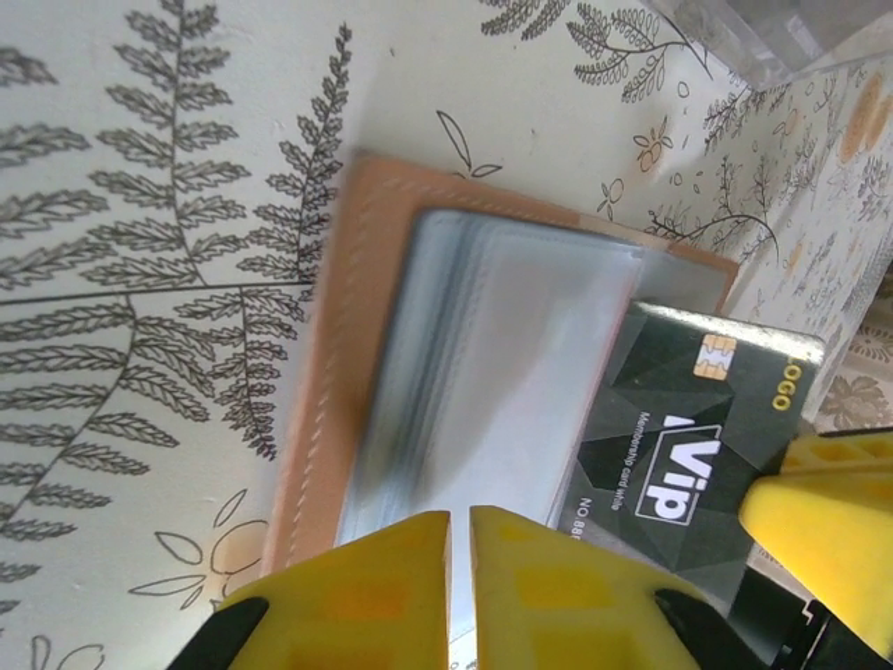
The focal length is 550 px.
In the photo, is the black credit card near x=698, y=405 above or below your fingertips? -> Above.
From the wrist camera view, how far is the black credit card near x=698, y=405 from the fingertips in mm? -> 71 mm.
